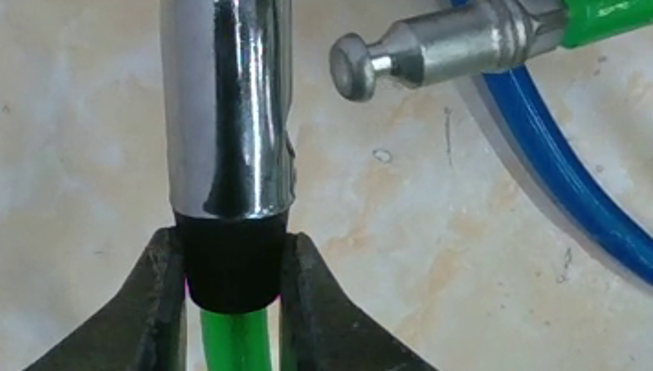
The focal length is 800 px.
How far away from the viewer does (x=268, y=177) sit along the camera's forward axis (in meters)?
0.131

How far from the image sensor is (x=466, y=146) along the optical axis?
0.838 ft

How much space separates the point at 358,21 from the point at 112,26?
0.076 meters

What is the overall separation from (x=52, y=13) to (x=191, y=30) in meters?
0.126

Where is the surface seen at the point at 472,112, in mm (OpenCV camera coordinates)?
(45, -23, 255)

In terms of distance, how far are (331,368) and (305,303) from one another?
0.024 meters

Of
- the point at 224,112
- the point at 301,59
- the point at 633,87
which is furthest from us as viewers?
the point at 633,87

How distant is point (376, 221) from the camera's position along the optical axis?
251mm

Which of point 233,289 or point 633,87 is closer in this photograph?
point 233,289

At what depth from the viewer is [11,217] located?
0.230 m

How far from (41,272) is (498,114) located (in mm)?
150

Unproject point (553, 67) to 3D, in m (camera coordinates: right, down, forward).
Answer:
(0.071, -0.038, 0.260)

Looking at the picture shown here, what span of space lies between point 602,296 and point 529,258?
1.09 inches

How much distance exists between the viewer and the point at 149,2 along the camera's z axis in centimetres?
23.4

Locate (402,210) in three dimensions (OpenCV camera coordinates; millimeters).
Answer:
(23, 7, 253)

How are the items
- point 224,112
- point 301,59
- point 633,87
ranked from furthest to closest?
point 633,87
point 301,59
point 224,112

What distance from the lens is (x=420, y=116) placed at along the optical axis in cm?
25.2

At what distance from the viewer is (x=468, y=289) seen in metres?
0.258

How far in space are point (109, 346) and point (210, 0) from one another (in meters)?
0.056

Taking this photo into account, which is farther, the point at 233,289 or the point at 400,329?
the point at 400,329

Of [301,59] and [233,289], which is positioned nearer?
[233,289]

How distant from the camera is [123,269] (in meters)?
0.237

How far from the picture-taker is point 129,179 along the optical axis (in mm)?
236
